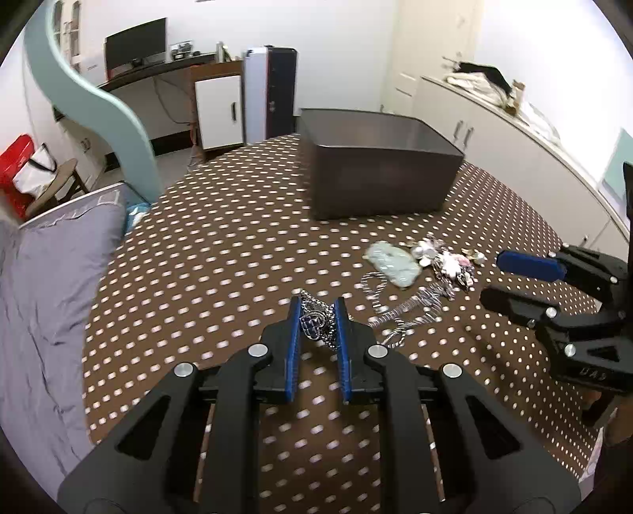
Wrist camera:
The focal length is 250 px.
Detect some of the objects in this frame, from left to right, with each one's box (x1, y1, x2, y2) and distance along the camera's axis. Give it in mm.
- white cabinet: [195, 75, 244, 149]; 1145 mm
- black computer tower: [244, 45, 298, 143]; 1185 mm
- dark brown box: [299, 109, 464, 219]; 165 mm
- pale green stone: [365, 241, 421, 288]; 169 mm
- black cloth: [457, 62, 512, 95]; 758 mm

